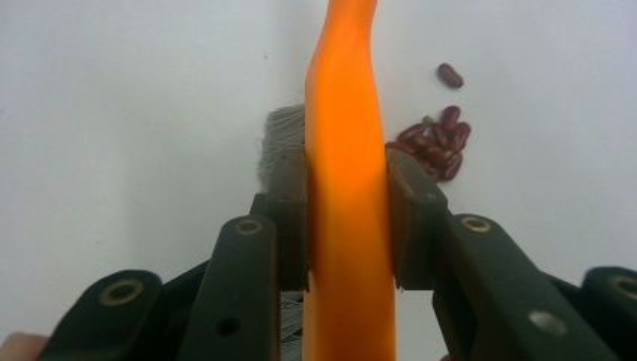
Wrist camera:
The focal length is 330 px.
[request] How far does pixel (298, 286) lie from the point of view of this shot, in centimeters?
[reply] 7.7 centimeters
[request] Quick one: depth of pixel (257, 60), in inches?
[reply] 6.9 inches
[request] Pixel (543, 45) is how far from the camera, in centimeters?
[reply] 17.8 centimeters
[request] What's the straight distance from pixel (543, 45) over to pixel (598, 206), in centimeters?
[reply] 9.1 centimeters
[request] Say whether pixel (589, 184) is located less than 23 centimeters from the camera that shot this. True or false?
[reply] true
